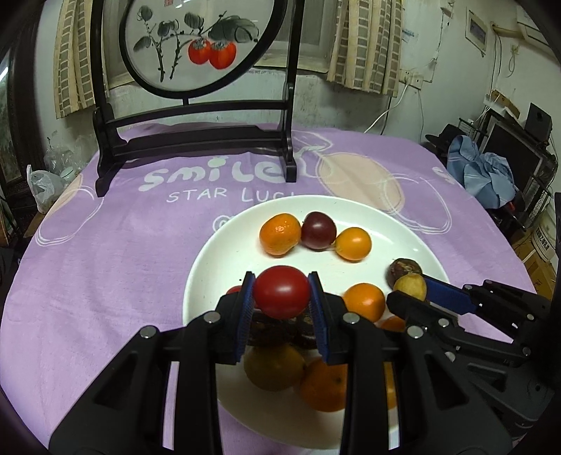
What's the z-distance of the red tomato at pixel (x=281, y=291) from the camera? About 3.9in from the camera.
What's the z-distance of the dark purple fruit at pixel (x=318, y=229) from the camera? About 8.3in from the camera.
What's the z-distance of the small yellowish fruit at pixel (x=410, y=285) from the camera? About 4.9in from the camera.
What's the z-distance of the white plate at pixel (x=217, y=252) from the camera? About 7.6in from the camera.
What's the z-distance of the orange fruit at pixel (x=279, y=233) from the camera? About 7.9in from the camera.
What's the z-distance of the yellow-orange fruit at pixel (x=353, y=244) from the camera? About 8.1in from the camera.
